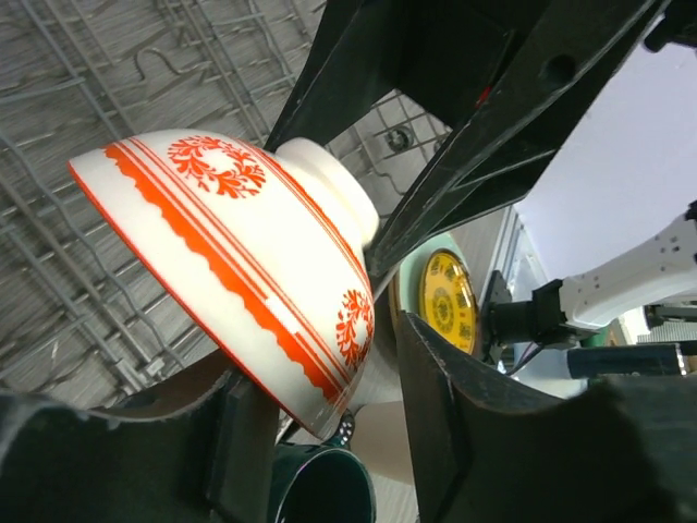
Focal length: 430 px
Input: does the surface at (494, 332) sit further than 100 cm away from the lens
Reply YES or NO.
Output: NO
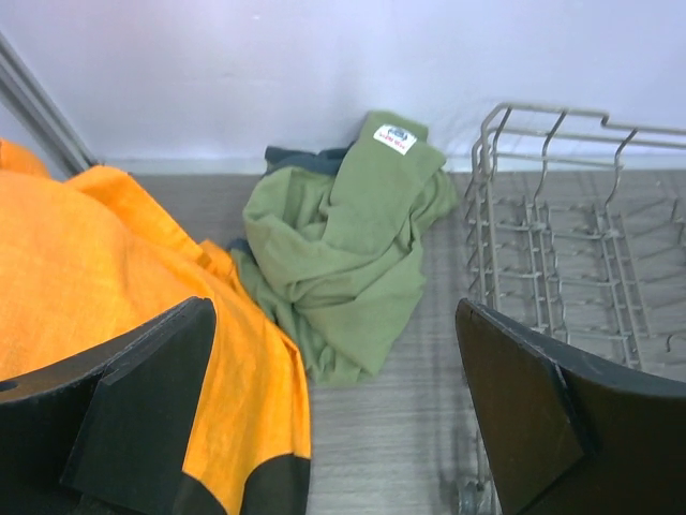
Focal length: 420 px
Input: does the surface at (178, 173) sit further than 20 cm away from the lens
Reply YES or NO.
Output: YES
